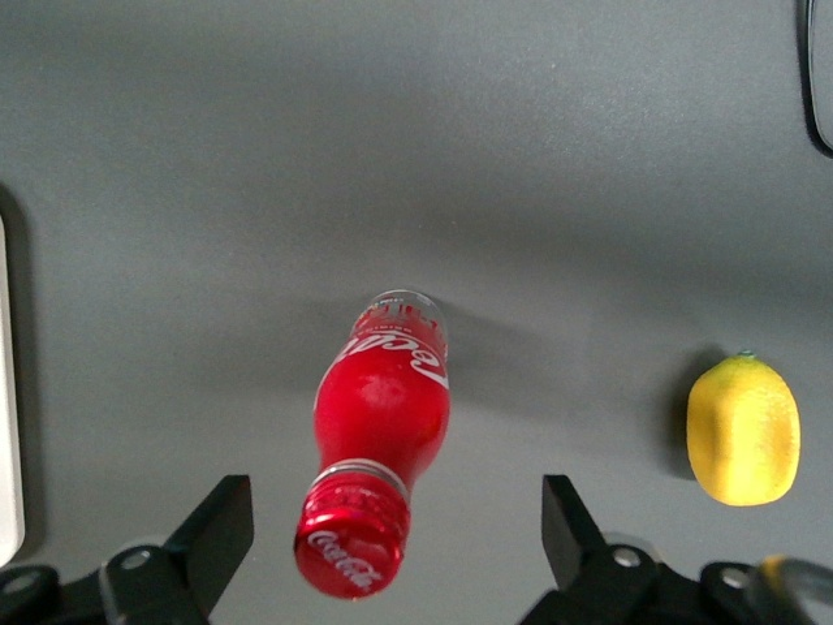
If a divider is placed between the bottle near (380,444) and the yellow lemon, on which side of it in the image does the yellow lemon end up, right or left?
Right.

Towing the bottle near (380,444) and the yellow lemon away from the lens together, is the bottle near (380,444) the trailing one?
Yes.

If you numbered the yellow lemon and the bottle near (380,444) from right to left, which would get number 1: the bottle near (380,444) or the yellow lemon?
The yellow lemon.

Which wording, farther from or closer to, turns 'the bottle near (380,444) is ___ the lens than the yellow lemon' into an incorrect statement?
Farther from.

